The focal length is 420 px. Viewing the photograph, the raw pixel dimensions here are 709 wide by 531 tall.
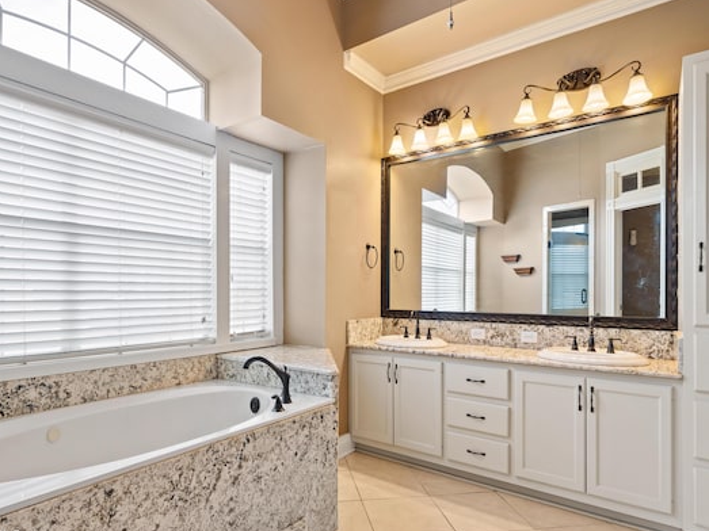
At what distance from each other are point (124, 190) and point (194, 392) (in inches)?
46.7

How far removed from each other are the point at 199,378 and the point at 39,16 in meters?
2.08

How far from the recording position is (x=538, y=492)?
2532 millimetres

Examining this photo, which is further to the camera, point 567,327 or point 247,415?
point 567,327

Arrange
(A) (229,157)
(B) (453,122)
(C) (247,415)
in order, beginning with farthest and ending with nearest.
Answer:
(B) (453,122), (A) (229,157), (C) (247,415)

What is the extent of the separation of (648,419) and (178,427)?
8.04 feet

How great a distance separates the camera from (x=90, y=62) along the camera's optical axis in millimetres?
2207

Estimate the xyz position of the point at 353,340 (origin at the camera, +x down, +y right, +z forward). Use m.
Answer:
(0.59, -0.02, 3.30)

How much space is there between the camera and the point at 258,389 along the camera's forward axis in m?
2.37

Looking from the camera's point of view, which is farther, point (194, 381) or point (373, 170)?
point (373, 170)

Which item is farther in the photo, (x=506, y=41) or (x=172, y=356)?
(x=506, y=41)

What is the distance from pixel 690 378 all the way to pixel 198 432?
254 centimetres

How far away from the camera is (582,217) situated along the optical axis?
284cm

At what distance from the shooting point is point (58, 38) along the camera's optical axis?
208 cm

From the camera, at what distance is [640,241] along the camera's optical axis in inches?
104

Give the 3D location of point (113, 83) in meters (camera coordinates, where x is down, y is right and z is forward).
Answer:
(-1.01, -1.35, 2.31)

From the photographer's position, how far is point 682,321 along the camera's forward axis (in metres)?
2.24

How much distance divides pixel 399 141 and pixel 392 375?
75.3 inches

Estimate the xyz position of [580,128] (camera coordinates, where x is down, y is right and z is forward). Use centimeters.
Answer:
(-90, 148, 287)

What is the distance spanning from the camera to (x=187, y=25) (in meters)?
2.48

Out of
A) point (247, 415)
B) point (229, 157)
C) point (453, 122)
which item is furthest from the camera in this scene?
point (453, 122)

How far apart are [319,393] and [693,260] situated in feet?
6.42

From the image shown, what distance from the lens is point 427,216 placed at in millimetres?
3533
